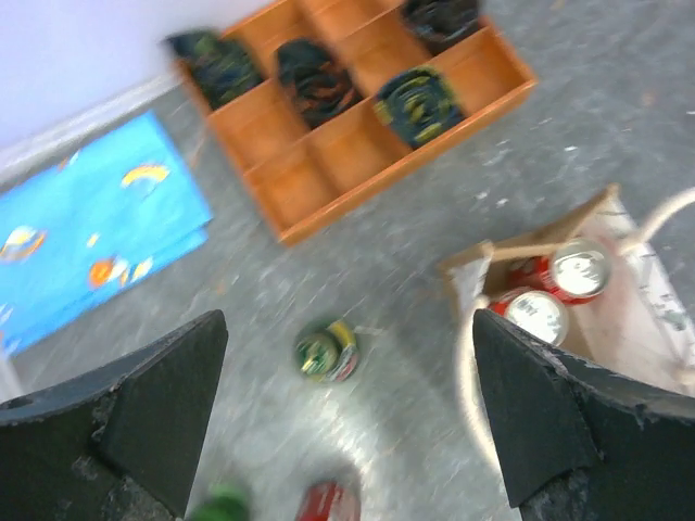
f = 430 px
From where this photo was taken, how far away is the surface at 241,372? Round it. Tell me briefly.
In camera coordinates, the surface at 241,372 has a depth of 48 centimetres.
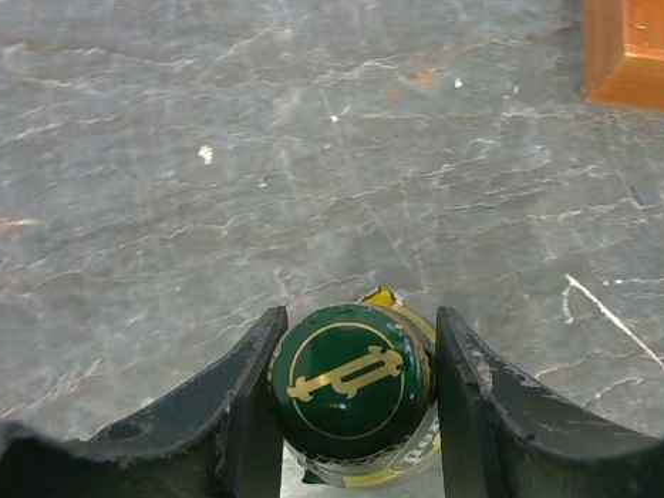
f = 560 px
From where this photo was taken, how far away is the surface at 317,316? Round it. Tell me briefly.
In camera coordinates, the surface at 317,316 has a depth of 11 centimetres.
